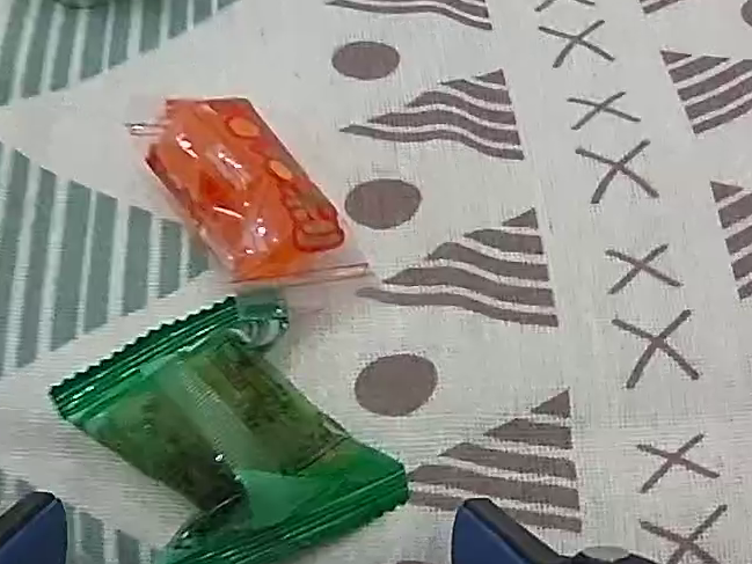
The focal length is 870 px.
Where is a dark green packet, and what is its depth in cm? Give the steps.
Pixel: (190, 404)
Edges: (166, 325), (294, 554)
Span in pixels = sqrt((294 - 166)^2 + (554 - 325)^2) = 262 px
Actual span ≈ 5.3 cm
Depth = focal length * actual span / span in pixels = 870 * 5.3 / 262 = 17.6 cm
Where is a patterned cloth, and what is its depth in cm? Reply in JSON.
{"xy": [706, 33], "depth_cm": 21.6}
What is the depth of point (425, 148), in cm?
21.6
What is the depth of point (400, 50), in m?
0.232
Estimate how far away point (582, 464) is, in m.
0.175
